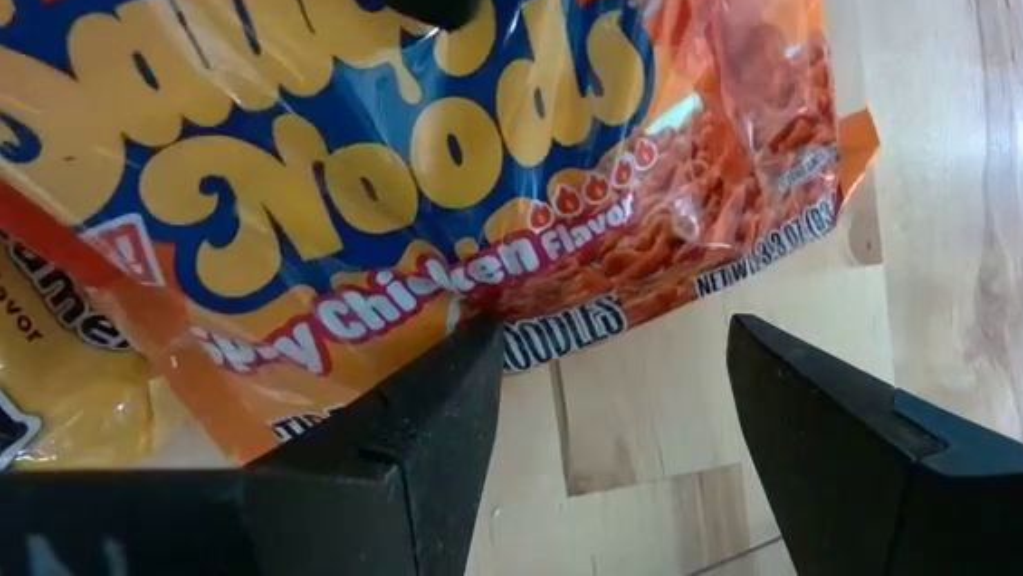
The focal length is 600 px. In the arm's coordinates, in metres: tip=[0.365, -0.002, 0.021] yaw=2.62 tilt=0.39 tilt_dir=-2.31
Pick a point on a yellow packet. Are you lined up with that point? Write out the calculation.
Yellow packet: pixel (33, 359)
Spot straight below the gripper: (627, 348)
Offset right in the image ~ -0.094 m
Offset up in the image ~ 0.001 m
Image right, in the arm's axes = (cos(yaw), sin(yaw)) = (cos(2.62), sin(2.62)) = (-0.867, 0.498)
Image up, in the arm's axes = (-sin(yaw), cos(yaw)) = (-0.498, -0.867)
Move = offset right * image right + offset up * image up = -0.094 * (-0.867, 0.498) + 0.001 * (-0.498, -0.867) = (0.081, -0.048) m
Target = tip + move = (0.365, -0.002) + (0.081, -0.048) = (0.446, -0.050) m
Distance to move = sqrt(0.081**2 + (-0.048)**2) = 0.094 m
Lined up (within 0.02 m)? 0.094 >= 0.02, so no
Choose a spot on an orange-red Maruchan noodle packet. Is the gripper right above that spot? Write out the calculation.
Orange-red Maruchan noodle packet: pixel (413, 160)
Spot straight below the gripper: (627, 348)
Offset right in the image ~ -0.035 m
Offset up in the image ~ 0.031 m
Image right, in the arm's axes = (cos(yaw), sin(yaw)) = (cos(2.62), sin(2.62)) = (-0.867, 0.498)
Image up, in the arm's axes = (-sin(yaw), cos(yaw)) = (-0.498, -0.867)
Move = offset right * image right + offset up * image up = -0.035 * (-0.867, 0.498) + 0.031 * (-0.498, -0.867) = (0.015, -0.044) m
Target = tip + move = (0.365, -0.002) + (0.015, -0.044) = (0.380, -0.046) m
Distance to move = sqrt(0.015**2 + (-0.044)**2) = 0.046 m
Lined up (within 0.02 m)? 0.046 >= 0.02, so no
